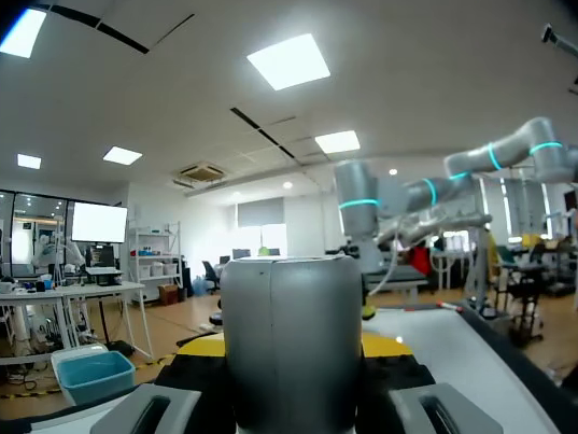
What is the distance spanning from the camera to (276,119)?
2.735 meters

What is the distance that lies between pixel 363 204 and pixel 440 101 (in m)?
2.659

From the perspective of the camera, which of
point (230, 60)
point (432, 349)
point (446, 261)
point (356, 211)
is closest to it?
point (432, 349)

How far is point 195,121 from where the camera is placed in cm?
254.1

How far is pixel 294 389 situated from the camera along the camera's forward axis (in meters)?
0.059

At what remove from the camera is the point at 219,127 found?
2.791 metres

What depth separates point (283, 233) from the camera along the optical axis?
5.414 meters

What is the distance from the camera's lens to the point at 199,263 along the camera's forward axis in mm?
5270

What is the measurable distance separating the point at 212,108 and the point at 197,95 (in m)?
0.304

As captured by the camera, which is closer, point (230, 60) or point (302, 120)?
point (230, 60)

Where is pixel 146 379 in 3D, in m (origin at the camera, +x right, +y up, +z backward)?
(-1.151, -1.235, -1.187)

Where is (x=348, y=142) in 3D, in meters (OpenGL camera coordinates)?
(0.917, 1.186, -3.387)

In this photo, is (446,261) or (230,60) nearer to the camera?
(230,60)

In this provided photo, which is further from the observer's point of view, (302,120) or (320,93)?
(302,120)

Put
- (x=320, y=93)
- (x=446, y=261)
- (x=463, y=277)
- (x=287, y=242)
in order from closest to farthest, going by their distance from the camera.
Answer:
(x=320, y=93)
(x=463, y=277)
(x=446, y=261)
(x=287, y=242)

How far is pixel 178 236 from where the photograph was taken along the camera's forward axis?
4750 millimetres

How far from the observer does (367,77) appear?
1.910 meters

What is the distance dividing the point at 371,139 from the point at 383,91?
1.205 metres

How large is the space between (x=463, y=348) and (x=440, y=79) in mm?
2552

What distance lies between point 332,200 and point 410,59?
3792 millimetres

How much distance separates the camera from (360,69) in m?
1.813

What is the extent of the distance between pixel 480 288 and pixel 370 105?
7.785 feet

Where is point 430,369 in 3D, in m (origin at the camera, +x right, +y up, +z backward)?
(0.246, -0.262, -0.274)
